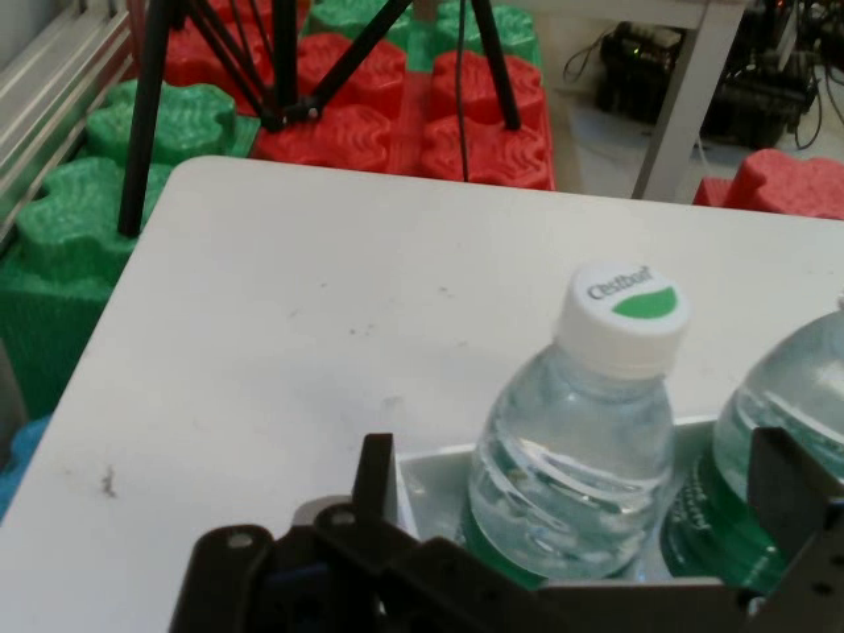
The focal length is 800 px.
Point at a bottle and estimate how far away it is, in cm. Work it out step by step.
Location: (572, 458)
Opposite edges: (503, 392), (671, 462)
Apparent size = √((671 - 503)² + (462 - 392)²) = 182 px
True size ≈ 5.2 cm
Depth = focal length × true size / apparent size = 800 × 5.2 / 182 = 22.9 cm
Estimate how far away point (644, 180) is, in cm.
121.8
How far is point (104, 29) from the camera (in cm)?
78.5
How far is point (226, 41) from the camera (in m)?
0.590
